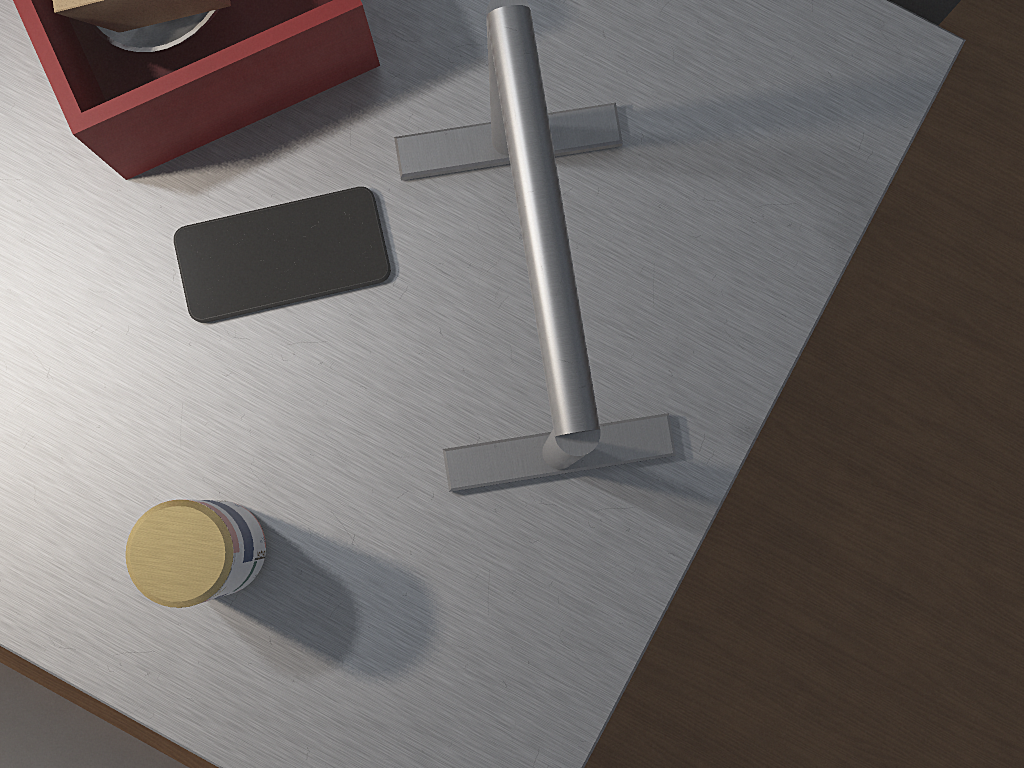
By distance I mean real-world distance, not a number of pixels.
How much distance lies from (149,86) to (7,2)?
0.681ft

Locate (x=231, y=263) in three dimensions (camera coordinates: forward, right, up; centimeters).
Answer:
(96.1, -19.8, 8.5)

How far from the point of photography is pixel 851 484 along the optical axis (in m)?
1.571

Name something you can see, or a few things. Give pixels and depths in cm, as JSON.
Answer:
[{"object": "can", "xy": [194, 551], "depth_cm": 83.0}]

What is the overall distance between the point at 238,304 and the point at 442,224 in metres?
0.155

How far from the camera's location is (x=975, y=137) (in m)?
1.608

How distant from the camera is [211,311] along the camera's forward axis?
958 millimetres

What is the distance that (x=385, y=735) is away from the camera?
37.01 inches

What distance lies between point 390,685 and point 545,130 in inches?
16.82

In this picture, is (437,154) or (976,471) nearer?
(437,154)

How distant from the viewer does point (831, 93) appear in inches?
38.65

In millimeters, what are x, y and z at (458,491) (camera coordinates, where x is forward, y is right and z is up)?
(955, -38, -75)

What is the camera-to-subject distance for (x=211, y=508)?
33.08 inches

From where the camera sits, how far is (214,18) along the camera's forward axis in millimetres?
982

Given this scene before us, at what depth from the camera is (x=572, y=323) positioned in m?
0.695

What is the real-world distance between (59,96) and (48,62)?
0.023m

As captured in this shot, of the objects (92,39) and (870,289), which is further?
(870,289)
